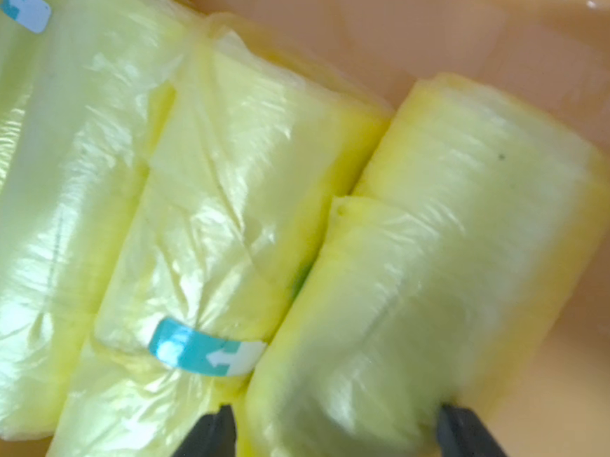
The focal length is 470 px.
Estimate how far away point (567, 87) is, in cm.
13.1
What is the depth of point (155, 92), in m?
0.12
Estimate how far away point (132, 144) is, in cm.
12.1
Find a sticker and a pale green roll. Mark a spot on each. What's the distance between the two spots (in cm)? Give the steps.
Sticker: at (192, 351), depth ~ 10.9 cm
Pale green roll: at (122, 36), depth ~ 11.8 cm
Offset in the image plane ~ 7.3 cm
Depth offset = 11.8 - 10.9 = 0.9 cm
Distance = sqrt(offset in the image plane**2 + depth offset**2) = sqrt(7.3**2 + 0.9**2) = 7.4 cm
